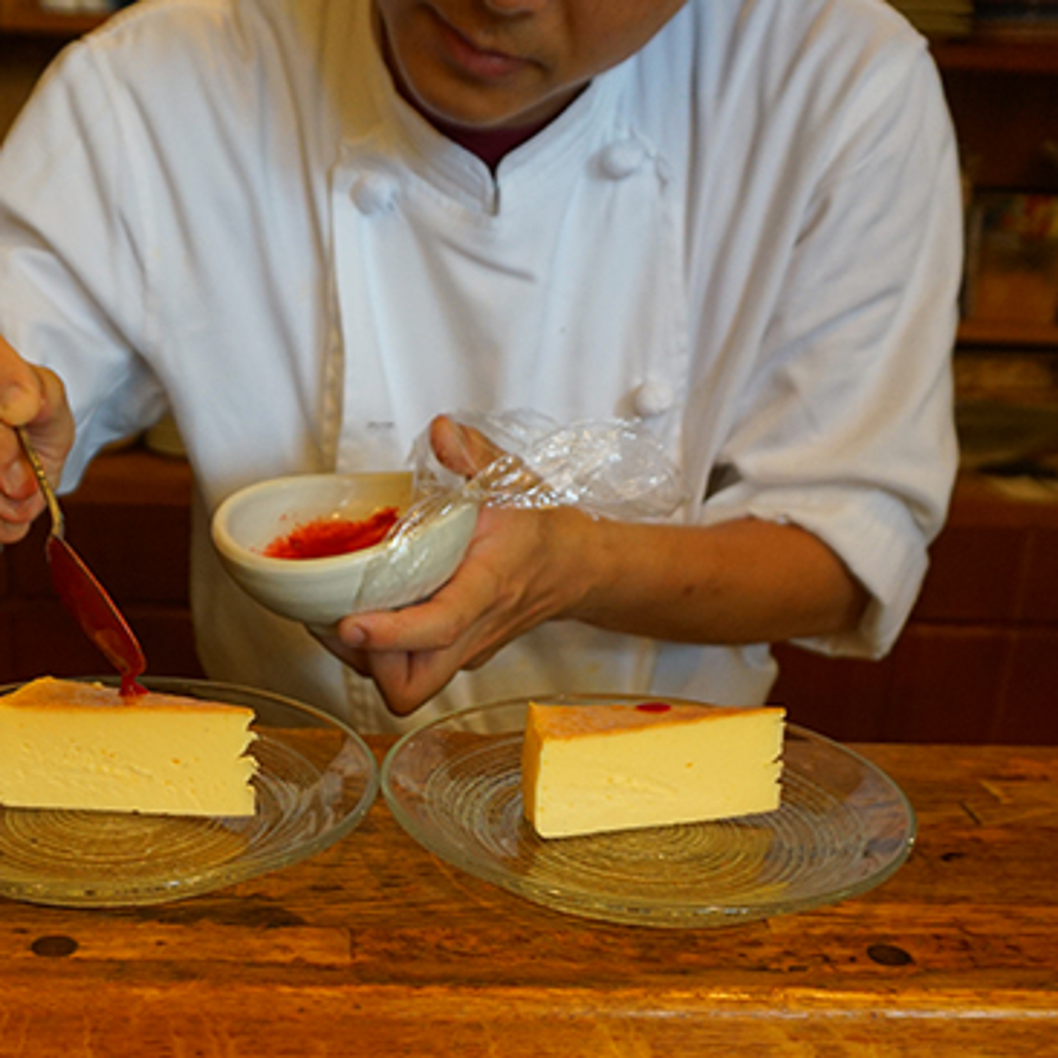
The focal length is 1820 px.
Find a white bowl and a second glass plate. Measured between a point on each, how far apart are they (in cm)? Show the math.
White bowl: at (342, 570), depth: about 78.2 cm
Second glass plate: at (660, 859), depth: about 76.2 cm
Difference across the image: about 18.0 cm
Depth difference = 78.2 - 76.2 = 2.0 cm
Straight-line distance = sqrt(difference across the image^2 + depth difference^2) = sqrt(18.0^2 + 2.0^2) = 18.1 cm
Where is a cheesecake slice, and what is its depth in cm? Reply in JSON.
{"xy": [119, 753], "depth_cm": 77.9}
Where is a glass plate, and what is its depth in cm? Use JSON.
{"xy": [102, 848], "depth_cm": 74.8}
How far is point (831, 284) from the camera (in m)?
1.011
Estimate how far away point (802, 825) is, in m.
0.785
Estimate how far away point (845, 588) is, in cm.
100.4
